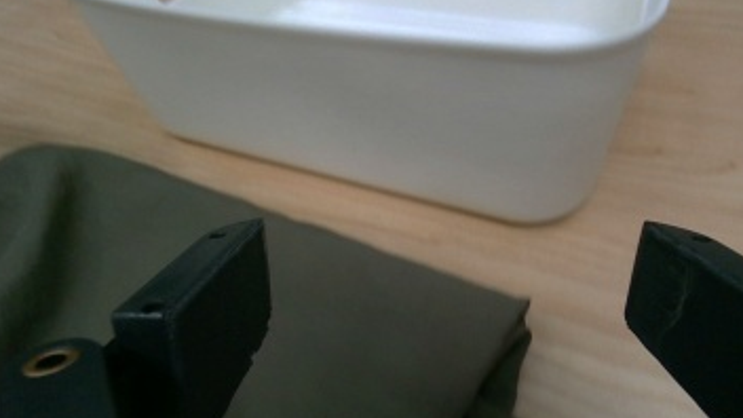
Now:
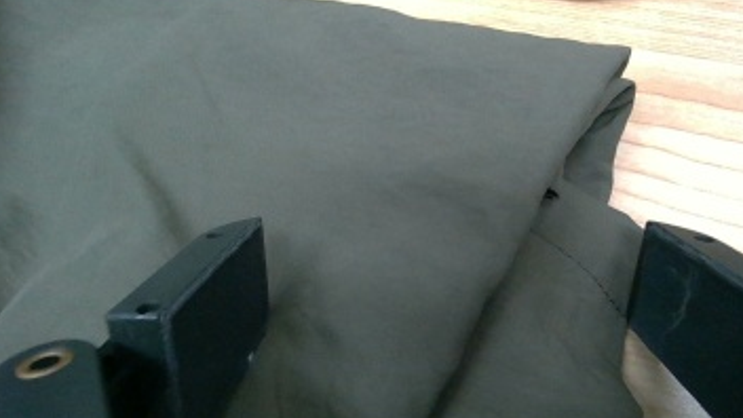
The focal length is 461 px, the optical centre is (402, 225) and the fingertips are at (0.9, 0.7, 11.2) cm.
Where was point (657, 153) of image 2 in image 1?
[555, 368]
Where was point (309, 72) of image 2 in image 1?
[304, 296]
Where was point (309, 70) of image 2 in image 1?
[304, 294]
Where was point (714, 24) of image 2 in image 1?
[607, 256]
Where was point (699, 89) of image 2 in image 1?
[591, 313]
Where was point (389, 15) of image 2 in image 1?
[365, 251]
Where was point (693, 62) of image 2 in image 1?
[589, 288]
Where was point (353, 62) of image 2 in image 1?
[336, 291]
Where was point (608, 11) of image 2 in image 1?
[533, 238]
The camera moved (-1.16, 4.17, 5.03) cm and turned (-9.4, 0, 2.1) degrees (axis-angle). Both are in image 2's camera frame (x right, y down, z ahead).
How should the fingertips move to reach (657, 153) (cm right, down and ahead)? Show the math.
Match in image 1: (555, 368)
Lens distortion: small
Corrected for the turn = (555, 368) rotated by (9.4, 0, -2.1) degrees = (553, 283)
Parallax in y = 283 - 153 = 130 px
Pixels from centre = 283 - 225 = 58 px
Depth = (focal length * move down - pixels from centre * move ahead) / parallax = (461 * 4.17 - 58 * 5.03) / 130 = (1922.37 - 291.74) / 130 = 1630.63 / 130 = 12.5 cm
Right of the camera = (x - centre x) * depth / focal length = (657 - 402) * 12.5 / 461 = 6.9 cm
Down from the camera = (y - centre y) * depth / focal length = (153 - 225) * 12.5 / 461 = -2.0 cm
Offset = (right, down, depth) - fingertips = (6.9, -2.0, 12.5) - (0.9, 0.7, 11.2) = (6.0, -2.7, 1.3) cm
Would the fingertips close on that exact spot? no
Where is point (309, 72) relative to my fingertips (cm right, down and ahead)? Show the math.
Match in image 1: (304, 296)
Lens distortion: small
Corrected for the turn = (304, 296) rotated by (9.4, 0, -2.1) degrees = (306, 223)
Parallax in y = 223 - 72 = 151 px
Pixels from centre = 223 - 225 = -2 px
Depth = (focal length * move down - pixels from centre * move ahead) / parallax = (461 * 4.17 - (-2) * 5.03) / 151 = (1922.37 - (-10.06)) / 151 = 1932.43 / 151 = 12.8 cm
Right of the camera = (x - centre x) * depth / focal length = (309 - 402) * 12.8 / 461 = -2.6 cm
Down from the camera = (y - centre y) * depth / focal length = (72 - 225) * 12.8 / 461 = -4.2 cm
Offset = (right, down, depth) - fingertips = (-2.6, -4.2, 12.8) - (0.9, 0.7, 11.2) = (-3.5, -4.9, 1.6) cm
Would the fingertips close on that exact spot? no
